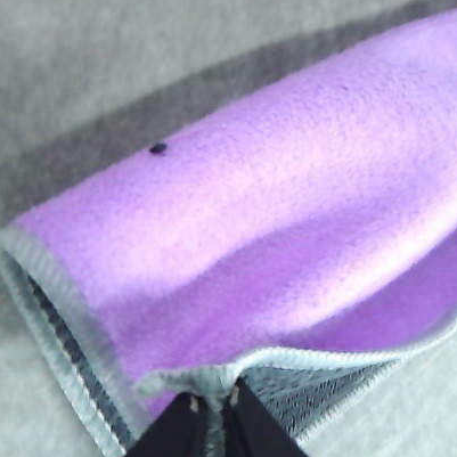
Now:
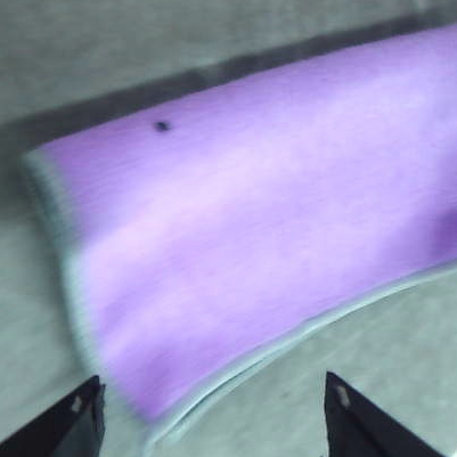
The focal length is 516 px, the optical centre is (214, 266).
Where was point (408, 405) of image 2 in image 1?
out of view
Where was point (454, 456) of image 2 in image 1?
out of view
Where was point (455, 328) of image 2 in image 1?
out of view
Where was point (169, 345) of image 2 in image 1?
out of view
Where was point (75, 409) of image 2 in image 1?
on the gripper
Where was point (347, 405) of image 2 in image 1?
on the gripper
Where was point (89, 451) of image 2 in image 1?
on the gripper
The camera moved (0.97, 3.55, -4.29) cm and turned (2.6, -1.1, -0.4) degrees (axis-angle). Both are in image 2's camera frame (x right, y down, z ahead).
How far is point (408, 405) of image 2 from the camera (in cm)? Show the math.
In image 1: out of view, so can't triangulate
Estimated depth ≈ 33.2 cm
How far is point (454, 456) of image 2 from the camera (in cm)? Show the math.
In image 1: out of view, so can't triangulate
Estimated depth ≈ 37.7 cm
